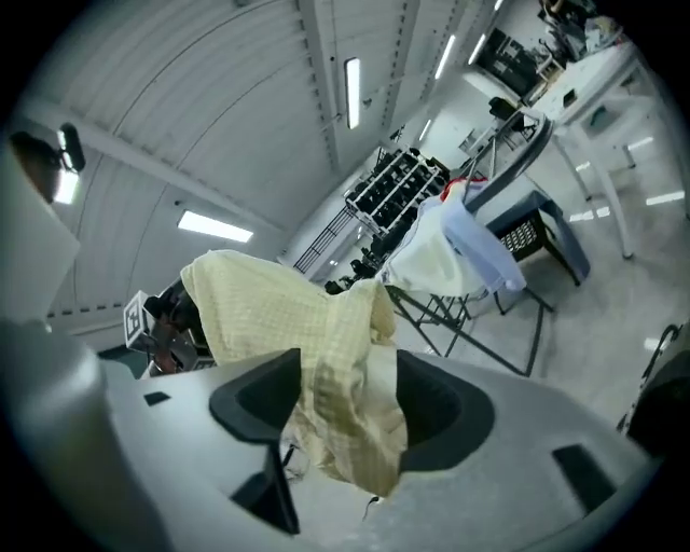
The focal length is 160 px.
(1) Check if pixel [243, 165] is closer to camera than pixel [433, 174].
[A] No
[B] Yes
Solution: B
(2) Estimate how far from the lens pixel [300, 219] is.
[A] 12.1 feet
[B] 20.0 feet
Solution: A
(3) Could you work out the distance between pixel [212, 206] and pixel [243, 165]?
[A] 1.5 feet
[B] 3.2 feet
[C] 2.2 feet
Solution: C
(4) What's the z-distance of pixel [212, 206] from the camera?
[A] 25.5 feet
[B] 2.7 feet
[C] 5.6 feet
[D] 12.0 feet
Solution: C
